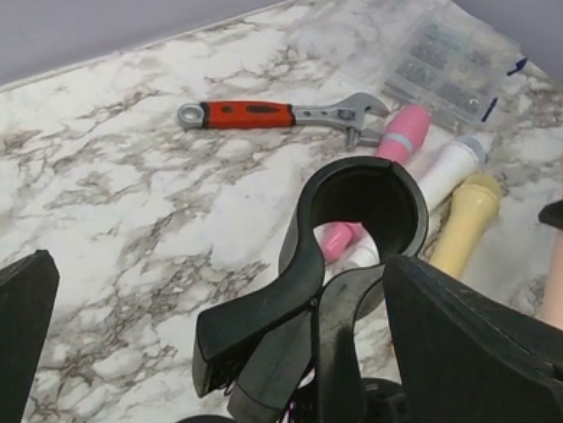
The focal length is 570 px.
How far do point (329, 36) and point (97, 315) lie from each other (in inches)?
19.75

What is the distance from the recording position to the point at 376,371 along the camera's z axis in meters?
0.51

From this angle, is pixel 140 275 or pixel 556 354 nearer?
pixel 556 354

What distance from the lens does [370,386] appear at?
0.836ft

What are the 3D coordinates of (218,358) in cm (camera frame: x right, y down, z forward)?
(-2.1, 4.8, 18.4)

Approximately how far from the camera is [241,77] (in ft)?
2.28

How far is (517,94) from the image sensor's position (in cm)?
79.5

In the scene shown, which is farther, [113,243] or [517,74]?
[517,74]

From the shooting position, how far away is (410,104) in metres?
0.72

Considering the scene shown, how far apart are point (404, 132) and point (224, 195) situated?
0.22m

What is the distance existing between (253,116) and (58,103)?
0.710ft

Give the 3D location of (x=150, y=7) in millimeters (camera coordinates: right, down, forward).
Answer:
(-159, -248, 673)

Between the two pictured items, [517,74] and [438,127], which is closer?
[438,127]

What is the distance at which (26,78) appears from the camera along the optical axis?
0.62m

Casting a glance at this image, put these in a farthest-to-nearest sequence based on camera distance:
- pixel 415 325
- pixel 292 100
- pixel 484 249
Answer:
pixel 292 100
pixel 484 249
pixel 415 325

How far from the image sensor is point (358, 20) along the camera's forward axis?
818 millimetres

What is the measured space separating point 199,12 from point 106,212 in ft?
1.09

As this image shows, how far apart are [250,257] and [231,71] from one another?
0.27 metres

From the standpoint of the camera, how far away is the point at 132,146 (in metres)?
0.59

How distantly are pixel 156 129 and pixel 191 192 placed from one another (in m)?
0.09

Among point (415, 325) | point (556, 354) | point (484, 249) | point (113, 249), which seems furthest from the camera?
point (484, 249)

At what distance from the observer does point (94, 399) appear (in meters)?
0.44

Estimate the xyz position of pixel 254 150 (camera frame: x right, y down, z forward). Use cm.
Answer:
(-3.0, -6.8, 62.8)
